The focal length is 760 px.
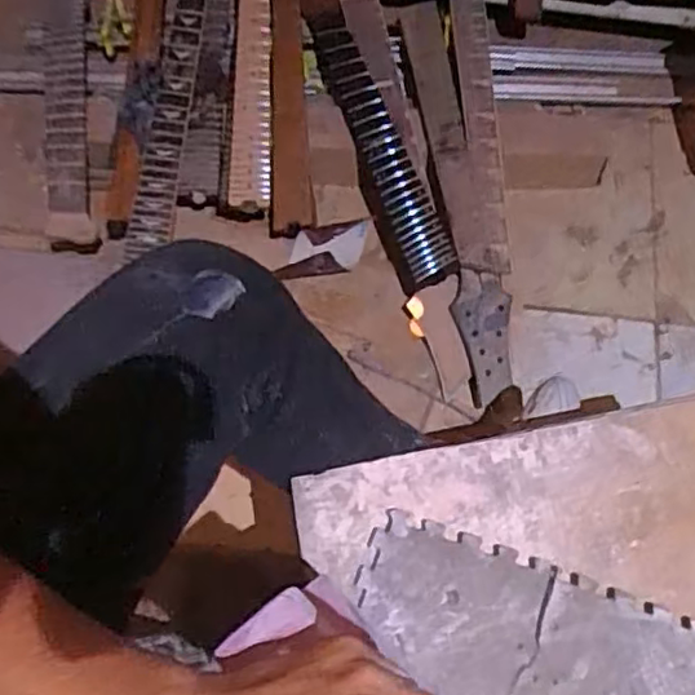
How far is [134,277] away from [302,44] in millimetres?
849

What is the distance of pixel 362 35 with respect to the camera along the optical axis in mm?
1230

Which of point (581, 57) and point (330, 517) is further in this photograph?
point (581, 57)

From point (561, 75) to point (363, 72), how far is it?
34.1 cm

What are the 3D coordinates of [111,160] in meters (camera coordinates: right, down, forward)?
(-0.343, -0.278, 1.187)

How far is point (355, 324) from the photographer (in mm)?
1104

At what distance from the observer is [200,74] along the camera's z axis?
114.8 centimetres

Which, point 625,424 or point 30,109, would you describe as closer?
point 625,424

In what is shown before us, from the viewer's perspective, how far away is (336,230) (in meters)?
1.127

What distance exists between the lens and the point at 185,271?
51.7 cm

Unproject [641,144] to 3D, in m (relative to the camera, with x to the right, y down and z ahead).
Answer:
(0.484, -0.335, 1.202)

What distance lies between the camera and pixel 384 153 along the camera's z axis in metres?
1.139

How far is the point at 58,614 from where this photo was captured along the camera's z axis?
0.333m

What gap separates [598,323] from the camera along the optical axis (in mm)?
1098

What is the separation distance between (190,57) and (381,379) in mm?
543

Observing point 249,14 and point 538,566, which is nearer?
point 538,566

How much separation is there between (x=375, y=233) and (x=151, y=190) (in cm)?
31.5

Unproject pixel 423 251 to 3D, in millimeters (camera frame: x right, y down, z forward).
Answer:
(113, -140, 1101)

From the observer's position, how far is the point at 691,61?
1.224 meters

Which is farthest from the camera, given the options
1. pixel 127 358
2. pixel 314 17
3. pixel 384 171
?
pixel 314 17

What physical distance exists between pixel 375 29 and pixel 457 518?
2.974ft

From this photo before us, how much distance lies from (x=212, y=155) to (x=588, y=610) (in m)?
0.827

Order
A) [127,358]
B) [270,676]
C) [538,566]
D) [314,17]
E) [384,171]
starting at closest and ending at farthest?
[270,676] < [127,358] < [538,566] < [384,171] < [314,17]
